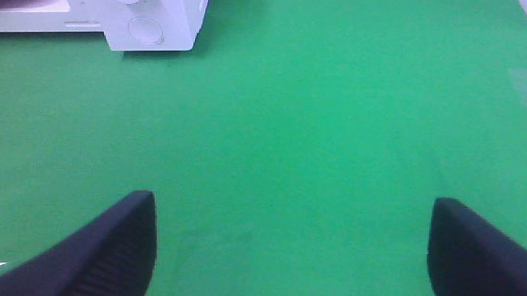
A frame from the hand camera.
Query: What's the round white push-button at (145, 30)'s width? Use centimetres.
Result: 3.4 cm
Query: Depth of the round white push-button at (145, 30) from the viewer? Use centimetres.
Result: 49.7 cm
